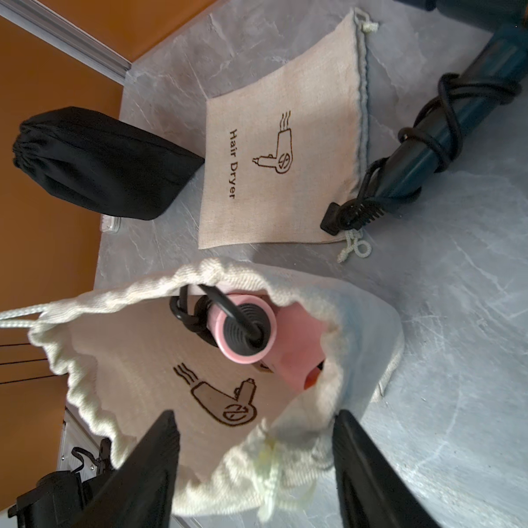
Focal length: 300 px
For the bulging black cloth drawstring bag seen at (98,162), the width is 13 cm.
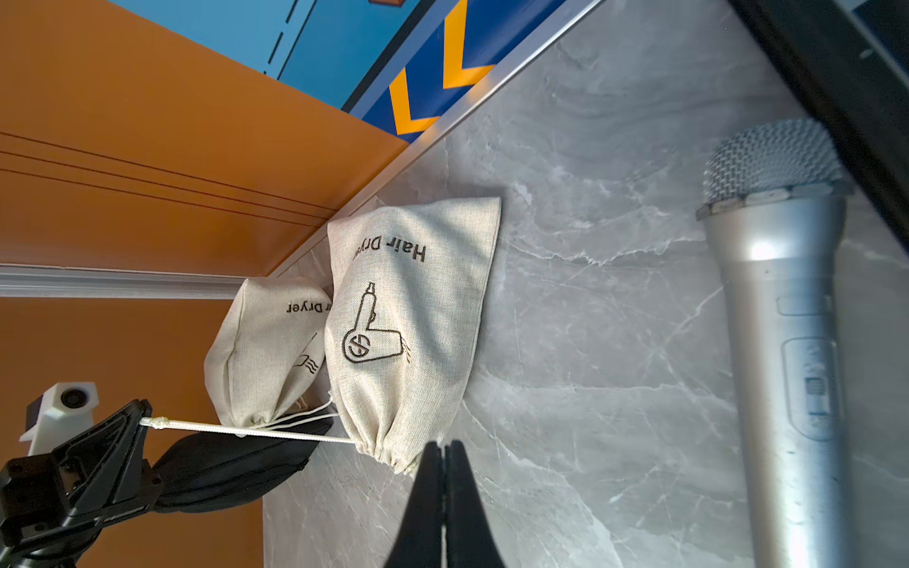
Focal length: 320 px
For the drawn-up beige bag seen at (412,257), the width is 14 cm.
